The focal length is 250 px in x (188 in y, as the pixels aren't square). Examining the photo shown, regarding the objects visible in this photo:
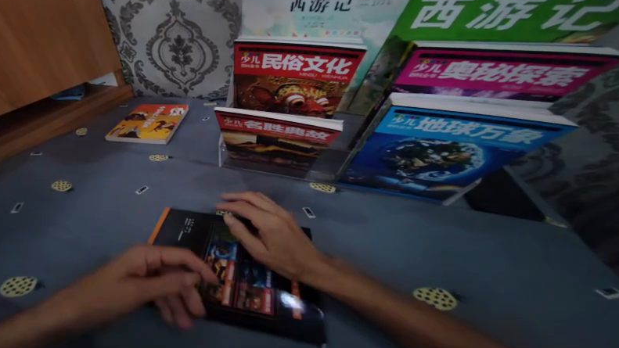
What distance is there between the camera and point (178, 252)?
0.746ft

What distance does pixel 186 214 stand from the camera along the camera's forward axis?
33.9 cm

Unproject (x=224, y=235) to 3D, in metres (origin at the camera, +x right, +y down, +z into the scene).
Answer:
(-0.111, 0.111, 0.332)

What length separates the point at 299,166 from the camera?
1.489 ft

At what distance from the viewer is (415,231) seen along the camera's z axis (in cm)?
43.6

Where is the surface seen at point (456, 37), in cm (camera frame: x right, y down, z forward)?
(14.9, -19.8, 32.4)

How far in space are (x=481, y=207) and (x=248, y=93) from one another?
1.366 feet

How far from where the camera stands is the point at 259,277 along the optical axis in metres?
0.31

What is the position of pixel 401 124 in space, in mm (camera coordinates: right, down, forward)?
(99, -79, 348)

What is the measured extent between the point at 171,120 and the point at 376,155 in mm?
435

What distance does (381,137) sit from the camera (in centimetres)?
37.2

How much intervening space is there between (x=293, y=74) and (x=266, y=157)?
0.606ft

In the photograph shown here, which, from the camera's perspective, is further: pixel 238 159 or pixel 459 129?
pixel 238 159

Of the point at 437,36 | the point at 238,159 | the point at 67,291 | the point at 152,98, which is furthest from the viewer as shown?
the point at 152,98

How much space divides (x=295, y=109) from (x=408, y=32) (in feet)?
0.53

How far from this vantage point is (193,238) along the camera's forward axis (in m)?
0.32

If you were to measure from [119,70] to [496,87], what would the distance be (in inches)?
31.39

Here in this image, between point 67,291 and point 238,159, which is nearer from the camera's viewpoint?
point 67,291

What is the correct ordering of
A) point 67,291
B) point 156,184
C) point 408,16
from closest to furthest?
point 67,291 → point 408,16 → point 156,184

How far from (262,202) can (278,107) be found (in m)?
0.18

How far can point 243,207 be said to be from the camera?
29.5cm

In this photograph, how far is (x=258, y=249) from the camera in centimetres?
28.2
